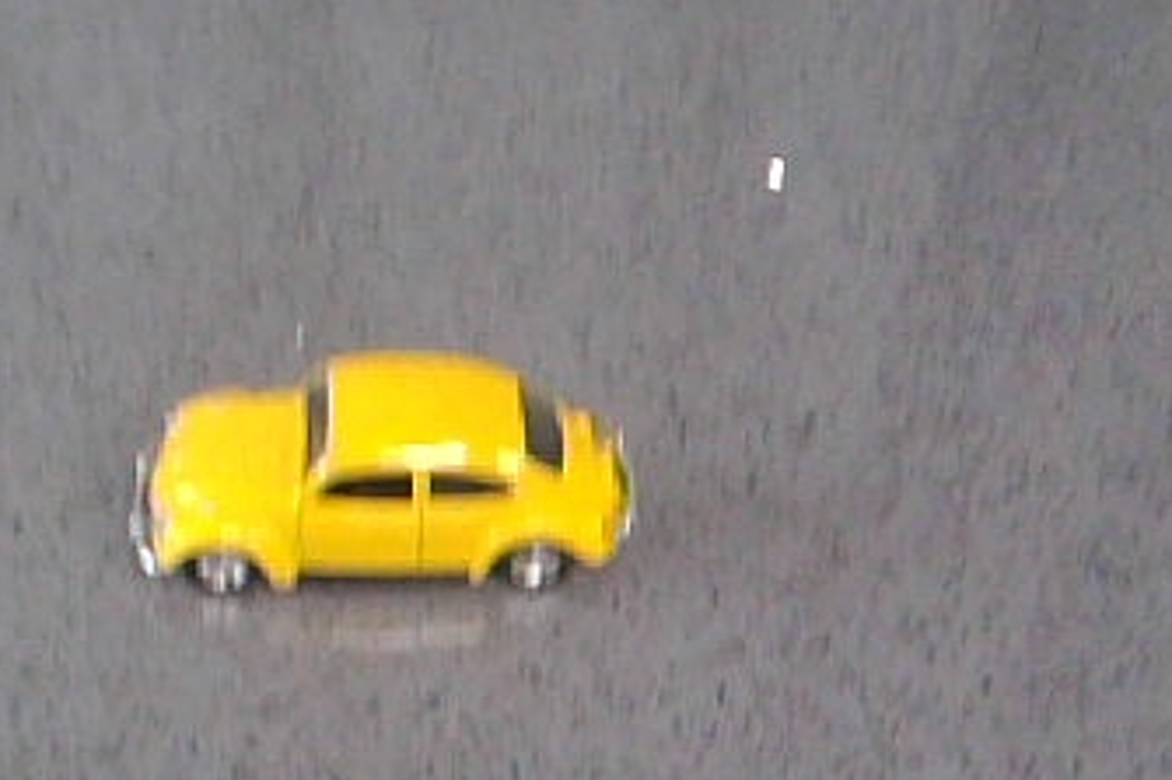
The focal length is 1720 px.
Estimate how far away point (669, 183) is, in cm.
49.5
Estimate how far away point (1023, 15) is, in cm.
56.7
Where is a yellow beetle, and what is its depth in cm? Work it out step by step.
Pixel: (414, 463)
Edge pixels: (137, 474), (623, 468)
Size in the image = √((623 - 137)² + (474 - 468)²) = 486 px
Real size ≈ 10.9 cm
Depth = focal length × real size / size in the image = 1720 × 10.9 / 486 = 38.6 cm
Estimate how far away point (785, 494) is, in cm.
41.4
